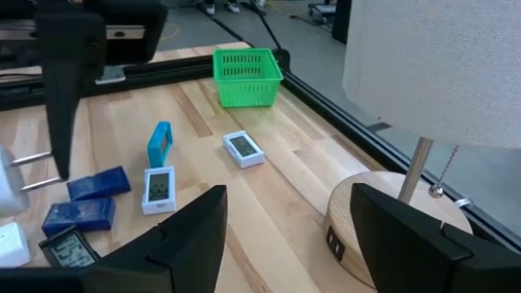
| the dark display at x=159, y=179 separation from fingertips | 0.301 m |
